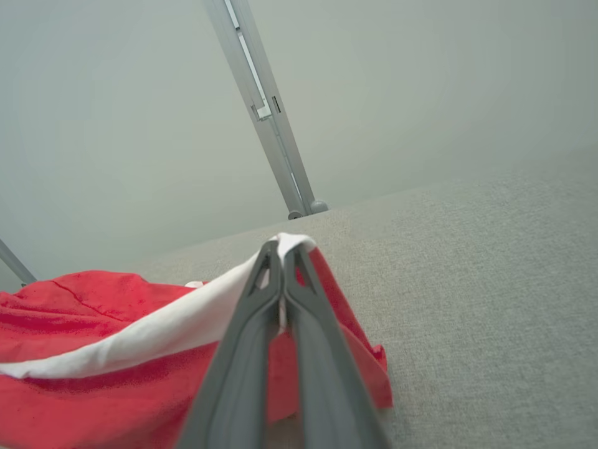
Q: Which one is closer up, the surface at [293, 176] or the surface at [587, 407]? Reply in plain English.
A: From the camera's viewpoint, the closer of the surface at [293, 176] and the surface at [587, 407] is the surface at [587, 407].
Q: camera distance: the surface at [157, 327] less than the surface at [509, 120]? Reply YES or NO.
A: YES
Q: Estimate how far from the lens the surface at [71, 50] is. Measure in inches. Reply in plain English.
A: The surface at [71, 50] is at a depth of 23 inches.
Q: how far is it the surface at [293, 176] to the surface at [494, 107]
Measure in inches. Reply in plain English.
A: The real-world distance between the surface at [293, 176] and the surface at [494, 107] is approximately 17 inches.
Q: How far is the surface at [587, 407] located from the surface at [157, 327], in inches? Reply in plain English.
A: From the surface at [587, 407] to the surface at [157, 327] it is 9 inches.
